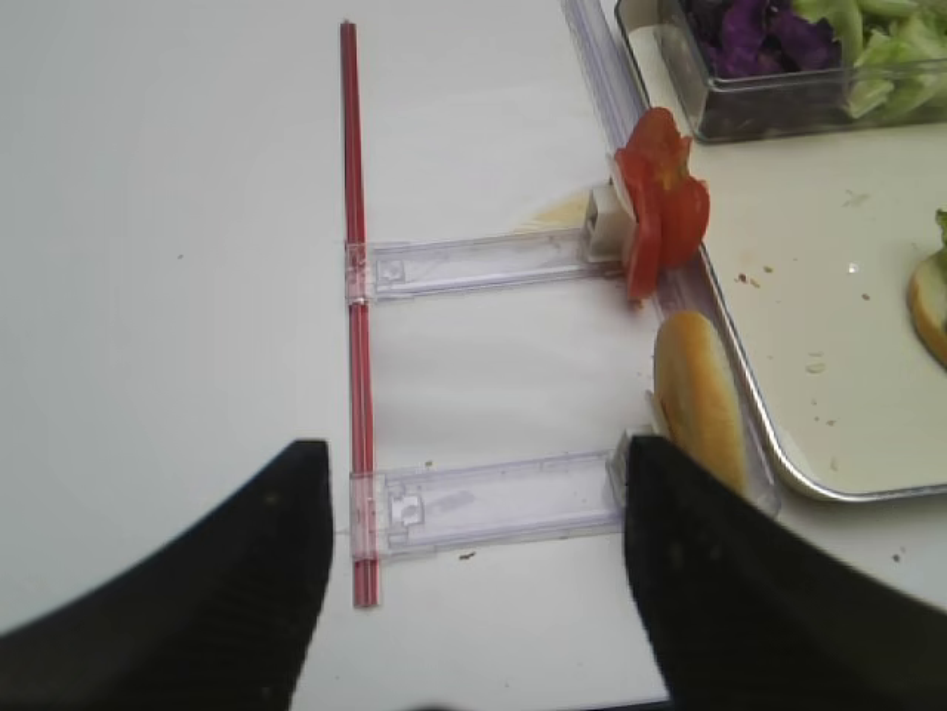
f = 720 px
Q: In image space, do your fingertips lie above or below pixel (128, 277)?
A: Below
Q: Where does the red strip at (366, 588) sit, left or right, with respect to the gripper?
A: Left
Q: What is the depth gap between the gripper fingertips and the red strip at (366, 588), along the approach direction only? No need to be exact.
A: 15 cm
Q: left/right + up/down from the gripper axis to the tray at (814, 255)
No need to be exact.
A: Right 19 cm / down 4 cm
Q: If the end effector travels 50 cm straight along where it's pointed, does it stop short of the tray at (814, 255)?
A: No
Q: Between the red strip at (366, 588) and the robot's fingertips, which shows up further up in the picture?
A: The robot's fingertips
